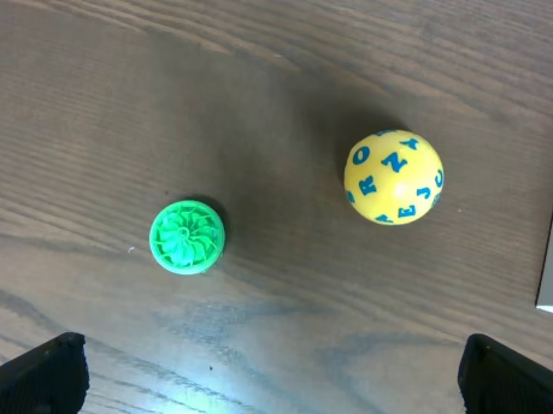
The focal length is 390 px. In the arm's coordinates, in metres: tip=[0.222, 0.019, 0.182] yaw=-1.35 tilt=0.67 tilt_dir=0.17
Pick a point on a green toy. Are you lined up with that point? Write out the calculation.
Green toy: pixel (188, 229)
Going straight down, the gripper lands at: (255, 321)
Offset right in the image: about -0.048 m
Offset up in the image: about 0.062 m
Image right, in the arm's axes = (cos(yaw), sin(yaw)) = (cos(-1.35), sin(-1.35)) = (0.219, -0.976)
Image up, in the arm's axes = (-sin(yaw), cos(yaw)) = (0.976, 0.219)
Move = offset right * image right + offset up * image up = -0.048 * (0.219, -0.976) + 0.062 * (0.976, 0.219) = (0.050, 0.060) m
Goal = tip + move = (0.222, 0.019) + (0.050, 0.060) = (0.272, 0.079) m
Length of the move = sqrt(0.050^2 + 0.060^2) = 0.078 m
Lined up (within 0.02 m)? 0.078 >= 0.02, so no
